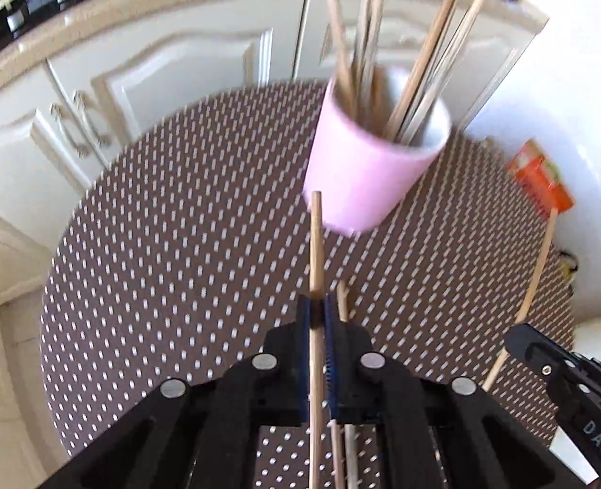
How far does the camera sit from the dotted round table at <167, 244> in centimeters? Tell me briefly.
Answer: Estimated at 21.7 cm.
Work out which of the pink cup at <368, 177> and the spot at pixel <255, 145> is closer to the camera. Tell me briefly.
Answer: The pink cup at <368, 177>, by the look of it.
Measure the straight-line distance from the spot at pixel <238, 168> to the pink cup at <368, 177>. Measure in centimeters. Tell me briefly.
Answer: 12.5 cm
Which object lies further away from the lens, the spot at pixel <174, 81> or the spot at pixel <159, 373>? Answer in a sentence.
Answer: The spot at pixel <174, 81> is further away.
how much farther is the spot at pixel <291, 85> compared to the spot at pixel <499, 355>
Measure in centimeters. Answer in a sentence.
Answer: I'd say 7.9 cm.
